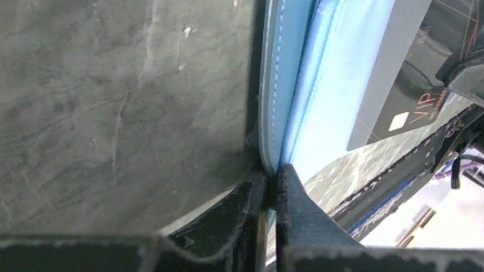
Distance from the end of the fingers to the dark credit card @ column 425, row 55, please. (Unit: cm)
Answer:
7.8 centimetres
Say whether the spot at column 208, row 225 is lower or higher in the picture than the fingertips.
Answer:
lower
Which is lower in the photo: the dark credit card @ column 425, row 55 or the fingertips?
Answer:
the fingertips
